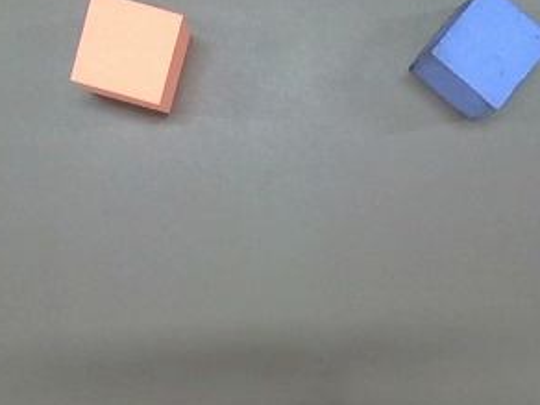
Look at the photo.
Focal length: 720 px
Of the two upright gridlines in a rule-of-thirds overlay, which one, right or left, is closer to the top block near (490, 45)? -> Right
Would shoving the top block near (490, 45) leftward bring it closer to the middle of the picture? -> Yes
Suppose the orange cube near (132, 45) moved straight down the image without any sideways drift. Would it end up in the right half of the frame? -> No
